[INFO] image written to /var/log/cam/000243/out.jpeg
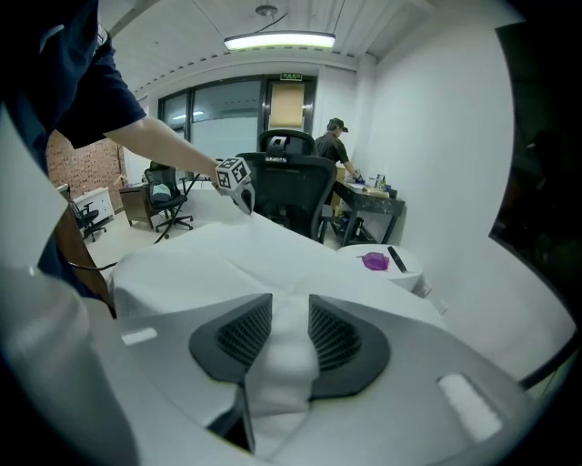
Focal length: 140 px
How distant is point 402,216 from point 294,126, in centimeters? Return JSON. {"estimate_cm": 225}
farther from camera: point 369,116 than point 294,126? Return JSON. {"estimate": false}
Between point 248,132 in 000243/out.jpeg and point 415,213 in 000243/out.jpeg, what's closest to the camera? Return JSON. {"estimate": "point 415,213 in 000243/out.jpeg"}
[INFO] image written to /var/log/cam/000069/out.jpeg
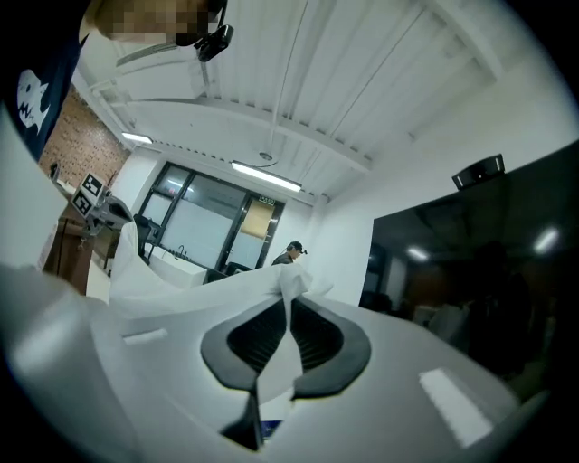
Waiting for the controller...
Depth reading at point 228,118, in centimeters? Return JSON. {"estimate_cm": 158}
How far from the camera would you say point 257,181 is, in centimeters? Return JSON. {"estimate_cm": 289}
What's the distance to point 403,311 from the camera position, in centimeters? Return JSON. {"estimate_cm": 38}
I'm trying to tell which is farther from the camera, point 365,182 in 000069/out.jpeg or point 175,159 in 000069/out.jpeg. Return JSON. {"estimate": "point 175,159 in 000069/out.jpeg"}
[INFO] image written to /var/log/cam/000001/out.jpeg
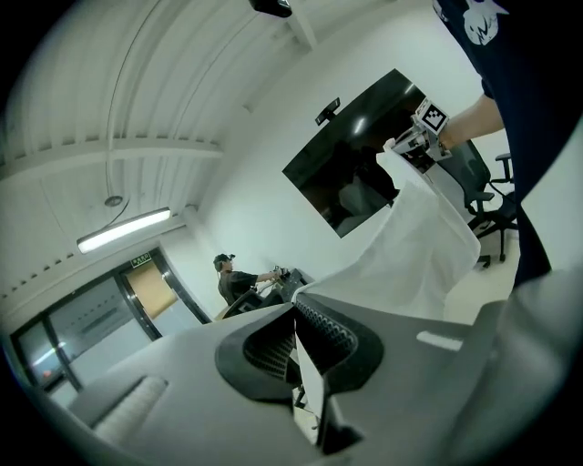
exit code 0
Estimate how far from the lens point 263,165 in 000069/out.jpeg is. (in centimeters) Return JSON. {"estimate_cm": 254}
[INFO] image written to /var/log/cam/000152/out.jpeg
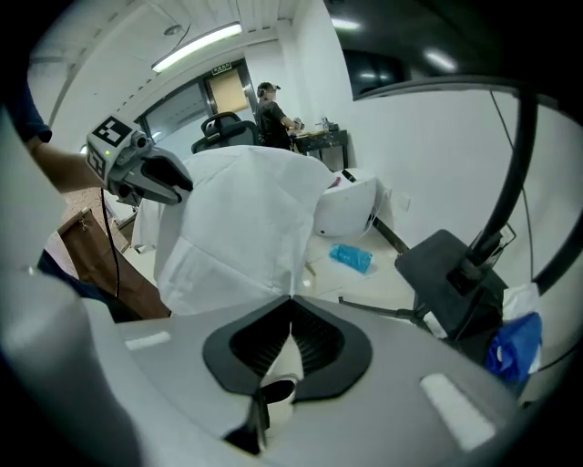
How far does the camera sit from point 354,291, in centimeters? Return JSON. {"estimate_cm": 81}
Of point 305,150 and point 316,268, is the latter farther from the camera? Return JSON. {"estimate": false}
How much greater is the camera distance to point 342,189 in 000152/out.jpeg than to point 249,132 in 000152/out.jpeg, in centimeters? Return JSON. {"estimate_cm": 19}
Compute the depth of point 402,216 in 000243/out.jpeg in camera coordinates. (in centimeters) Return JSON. {"estimate_cm": 105}
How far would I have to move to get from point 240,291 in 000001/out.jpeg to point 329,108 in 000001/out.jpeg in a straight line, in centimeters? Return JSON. {"estimate_cm": 190}
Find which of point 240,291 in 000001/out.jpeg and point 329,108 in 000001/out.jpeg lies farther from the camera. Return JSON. {"estimate": "point 240,291 in 000001/out.jpeg"}
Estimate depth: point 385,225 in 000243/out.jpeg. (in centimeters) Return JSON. {"estimate_cm": 126}
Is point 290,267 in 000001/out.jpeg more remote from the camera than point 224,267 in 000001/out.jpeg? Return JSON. {"estimate": true}
